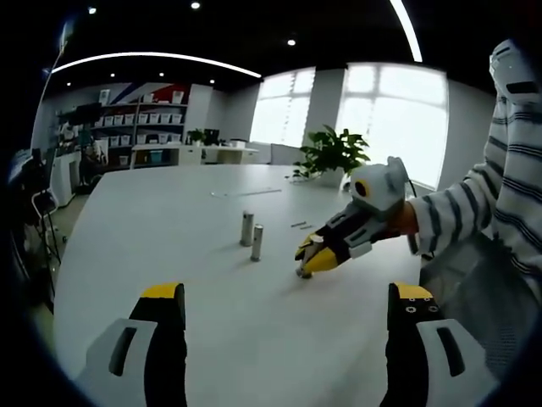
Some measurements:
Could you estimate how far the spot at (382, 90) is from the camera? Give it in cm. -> The depth is 198.6 centimetres.
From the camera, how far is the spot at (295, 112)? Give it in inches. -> The camera is 129.1 inches from the spot at (295, 112).
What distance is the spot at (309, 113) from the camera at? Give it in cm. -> 293.7 centimetres, roughly.
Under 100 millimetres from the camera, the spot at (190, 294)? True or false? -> False
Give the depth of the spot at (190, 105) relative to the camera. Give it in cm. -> The spot at (190, 105) sits about 418.7 centimetres away.
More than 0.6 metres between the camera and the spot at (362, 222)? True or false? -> False
